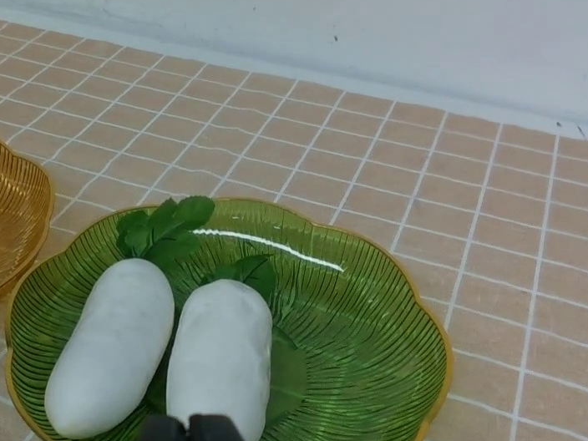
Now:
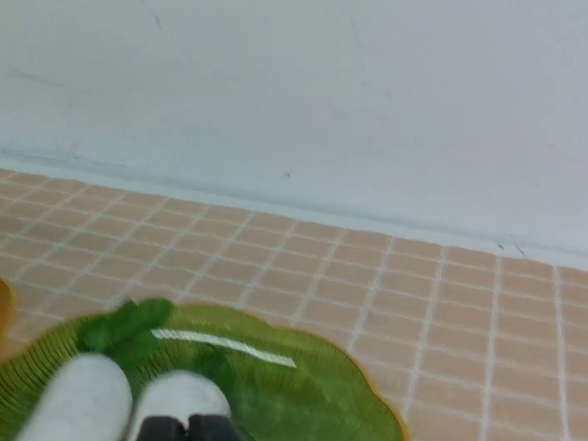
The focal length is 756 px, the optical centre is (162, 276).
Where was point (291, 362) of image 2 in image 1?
[333, 264]
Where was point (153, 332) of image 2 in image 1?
[194, 232]
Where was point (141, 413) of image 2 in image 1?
[184, 322]
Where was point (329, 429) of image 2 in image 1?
[371, 335]
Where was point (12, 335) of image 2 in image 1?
[53, 224]
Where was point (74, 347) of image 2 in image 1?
[115, 243]
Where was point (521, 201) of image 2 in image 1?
out of view
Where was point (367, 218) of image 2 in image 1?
[420, 90]
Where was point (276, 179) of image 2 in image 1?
[325, 44]
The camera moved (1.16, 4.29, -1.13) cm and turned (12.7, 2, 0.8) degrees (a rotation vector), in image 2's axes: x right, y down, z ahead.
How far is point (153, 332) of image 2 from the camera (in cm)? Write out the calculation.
In image 1: (194, 232)
Lens distortion: small
Without the rotation = (194, 232) rotated by (-12.7, -2, -0.8) degrees = (168, 400)
Disparity in y = 400 - 332 = 68 px
Pixels from centre = 400 - 276 = 124 px
Depth = (focal length * move down - pixels from centre * move ahead) / disparity = (756 * 4.29 - 124 * (-1.13)) / 68 = (3243.24 - (-140.12)) / 68 = 3383.36 / 68 = 49.8 cm
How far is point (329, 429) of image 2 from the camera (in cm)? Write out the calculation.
In image 1: (371, 335)
Lens distortion: small
Without the rotation = (371, 335) rotated by (-12.7, -2, -0.8) degrees = (353, 505)
Disparity in y = 505 - 429 = 76 px
Pixels from centre = 505 - 276 = 229 px
Depth = (focal length * move down - pixels from centre * move ahead) / disparity = (756 * 4.29 - 229 * (-1.13)) / 76 = (3243.24 - (-258.77)) / 76 = 3502.01 / 76 = 46.1 cm
